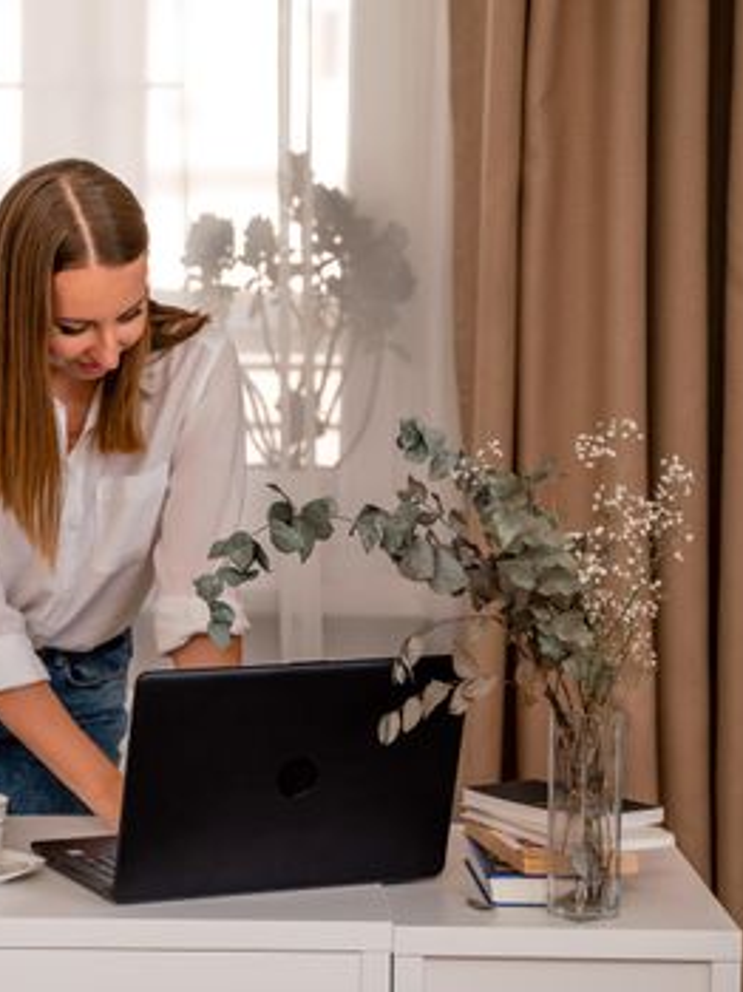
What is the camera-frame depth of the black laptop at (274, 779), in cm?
276.2
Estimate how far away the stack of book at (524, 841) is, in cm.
286.3
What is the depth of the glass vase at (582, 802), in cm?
275.8
